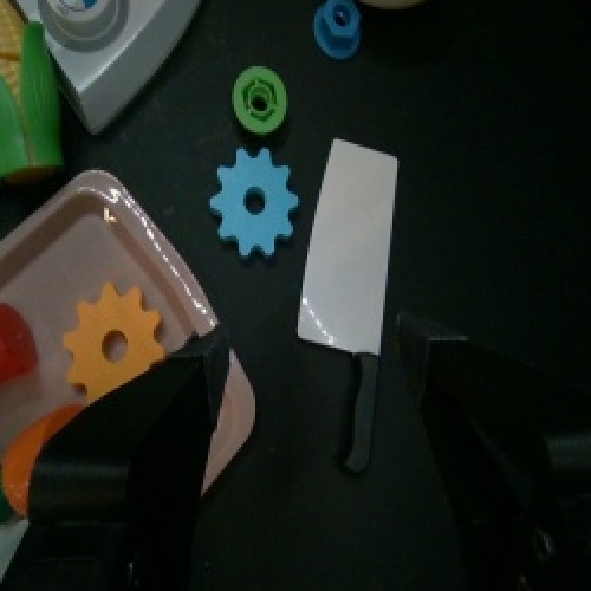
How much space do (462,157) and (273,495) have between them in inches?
9.32

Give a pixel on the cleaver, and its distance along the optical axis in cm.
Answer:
(346, 275), 26.0 cm

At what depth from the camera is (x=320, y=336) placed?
0.248 m

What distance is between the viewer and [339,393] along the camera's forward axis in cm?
24.5

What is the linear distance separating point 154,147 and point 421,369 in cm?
21.7

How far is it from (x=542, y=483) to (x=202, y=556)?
196mm

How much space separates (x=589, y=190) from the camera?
305mm

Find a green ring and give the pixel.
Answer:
(265, 95)

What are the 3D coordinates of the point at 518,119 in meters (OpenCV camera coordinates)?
(0.187, -0.111, 0.309)

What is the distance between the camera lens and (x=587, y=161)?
31.1 cm

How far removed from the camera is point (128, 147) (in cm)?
25.6

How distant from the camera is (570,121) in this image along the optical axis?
316 mm

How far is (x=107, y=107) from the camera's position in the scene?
24.8 centimetres

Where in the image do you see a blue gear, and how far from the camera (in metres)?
(256, 199), 0.260 metres

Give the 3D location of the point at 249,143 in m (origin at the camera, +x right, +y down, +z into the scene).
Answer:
(-0.033, -0.083, 0.269)

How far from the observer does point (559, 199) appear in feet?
0.981

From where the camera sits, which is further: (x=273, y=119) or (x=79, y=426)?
(x=273, y=119)

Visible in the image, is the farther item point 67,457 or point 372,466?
point 372,466

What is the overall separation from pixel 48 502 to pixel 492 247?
0.968 ft
